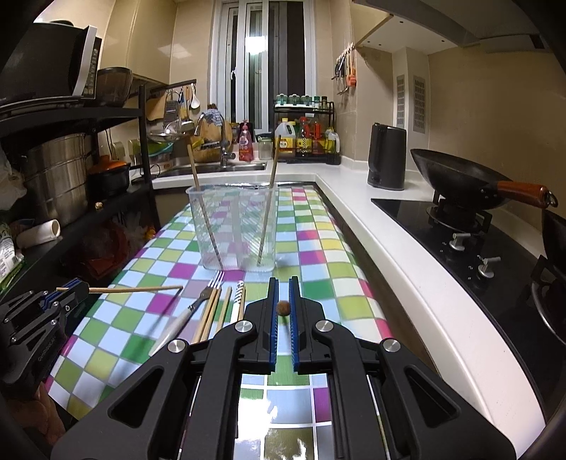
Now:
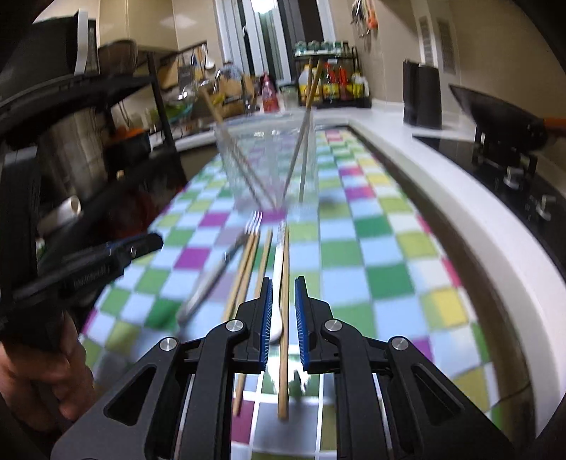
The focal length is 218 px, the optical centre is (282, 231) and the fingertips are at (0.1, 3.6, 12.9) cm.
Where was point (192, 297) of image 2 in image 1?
[161, 337]
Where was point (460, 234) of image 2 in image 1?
[396, 298]
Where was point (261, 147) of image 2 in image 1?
[229, 201]
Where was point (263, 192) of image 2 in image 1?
[226, 251]
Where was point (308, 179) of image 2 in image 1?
[267, 242]
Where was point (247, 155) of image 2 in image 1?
[216, 208]
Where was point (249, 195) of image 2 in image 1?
[214, 253]
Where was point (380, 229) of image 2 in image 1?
[324, 292]
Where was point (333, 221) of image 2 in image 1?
[284, 283]
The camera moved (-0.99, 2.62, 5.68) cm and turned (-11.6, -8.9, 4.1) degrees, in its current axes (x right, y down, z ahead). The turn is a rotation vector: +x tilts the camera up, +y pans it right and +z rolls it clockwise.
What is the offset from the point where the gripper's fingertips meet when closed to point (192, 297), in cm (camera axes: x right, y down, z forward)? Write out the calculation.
Same point in image 1: (161, 337)
Lens distortion: too large to triangulate
Estimated depth ≈ 22.3 cm
Right of the camera ≈ -10.2 cm
Down from the camera ≈ 7.4 cm
From the fingertips = (right, down, depth) − fingertips = (-10.2, 7.4, 22.3) − (0.1, 3.6, 12.9) = (-10.3, 3.8, 9.4) cm
Between the fingers? no
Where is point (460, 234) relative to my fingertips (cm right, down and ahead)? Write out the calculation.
Same point in image 1: (396, 298)
Lens distortion: too large to triangulate
Estimated depth ≈ 22.0 cm
Right of the camera ≈ 23.8 cm
Down from the camera ≈ 0.3 cm
From the fingertips = (right, down, depth) − fingertips = (23.8, 0.3, 22.0) − (0.1, 3.6, 12.9) = (23.7, -3.3, 9.1) cm
Between the fingers? no
